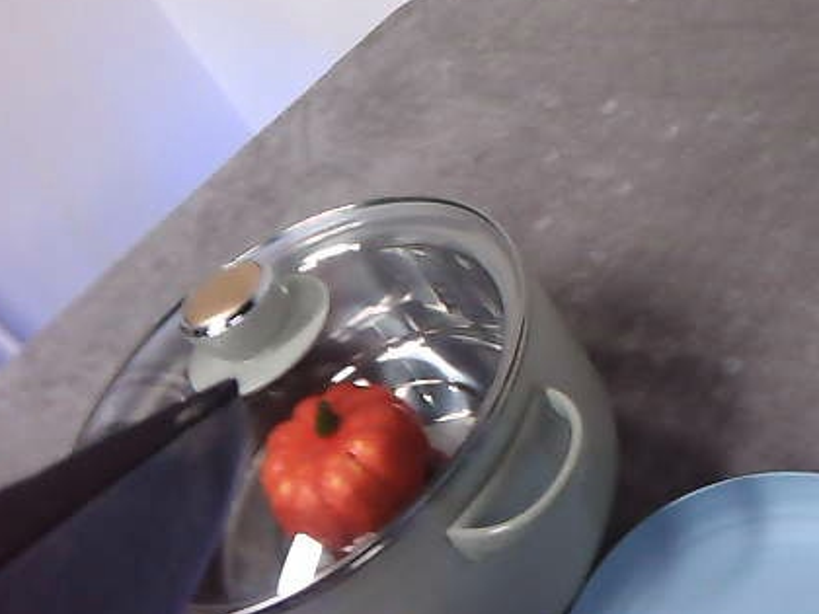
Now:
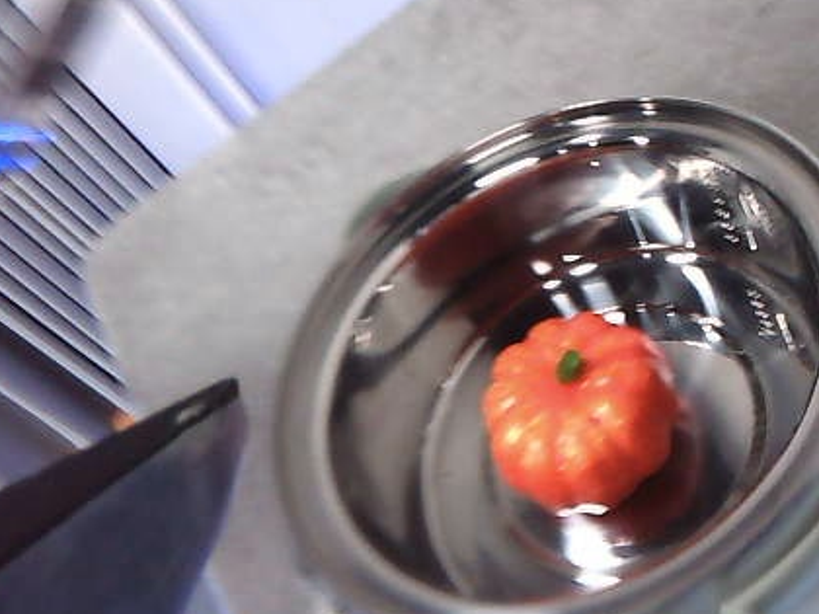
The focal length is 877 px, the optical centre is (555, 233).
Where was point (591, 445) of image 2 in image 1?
[350, 473]
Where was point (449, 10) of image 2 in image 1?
[215, 210]
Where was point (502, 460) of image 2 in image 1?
[280, 513]
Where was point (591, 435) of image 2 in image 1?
[349, 466]
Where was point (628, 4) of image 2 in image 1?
[372, 174]
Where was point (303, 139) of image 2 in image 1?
[82, 346]
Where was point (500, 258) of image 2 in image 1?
hidden
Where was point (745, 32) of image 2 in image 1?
[467, 176]
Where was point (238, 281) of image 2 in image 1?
hidden
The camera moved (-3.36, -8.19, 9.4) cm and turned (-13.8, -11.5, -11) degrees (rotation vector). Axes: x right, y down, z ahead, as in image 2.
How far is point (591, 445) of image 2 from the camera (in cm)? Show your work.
Match in image 1: (350, 473)
Lens distortion: small
Corrected for the turn = (350, 473) rotated by (13.8, 11.5, 11) degrees = (513, 229)
Shift in y = 229 - 445 = -216 px
Pixels from centre = 229 - 233 = -4 px
Depth = (focal length * move down - pixels from centre * move ahead) / shift = (877 * (-8.19) - (-4) * 9.4) / (-216) = (-7182.63 - (-37.6)) / (-216) = -7145.03 / (-216) = 33.1 cm
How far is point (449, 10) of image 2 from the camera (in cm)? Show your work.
Match in image 1: (215, 210)
Lens distortion: small
Corrected for the turn = (215, 210) rotated by (13.8, 11.5, 11) degrees = (425, -47)
Shift in y = -47 - 10 = -57 px
Pixels from centre = -47 - 233 = -280 px
Depth = (focal length * move down - pixels from centre * move ahead) / shift = (877 * (-8.19) - (-280) * 9.4) / (-57) = (-7182.63 - (-2632)) / (-57) = -4550.63 / (-57) = 79.8 cm
